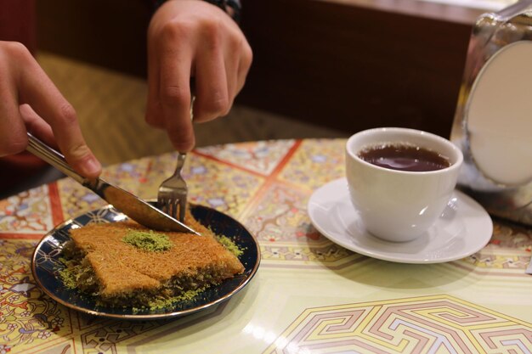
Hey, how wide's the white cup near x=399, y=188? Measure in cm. 9 cm
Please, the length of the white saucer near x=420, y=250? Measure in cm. 15 cm
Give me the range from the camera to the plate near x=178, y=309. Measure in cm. 62 cm
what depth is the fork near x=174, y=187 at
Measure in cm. 75 cm
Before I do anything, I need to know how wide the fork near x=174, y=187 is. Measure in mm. 23 mm
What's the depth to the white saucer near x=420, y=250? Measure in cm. 73 cm
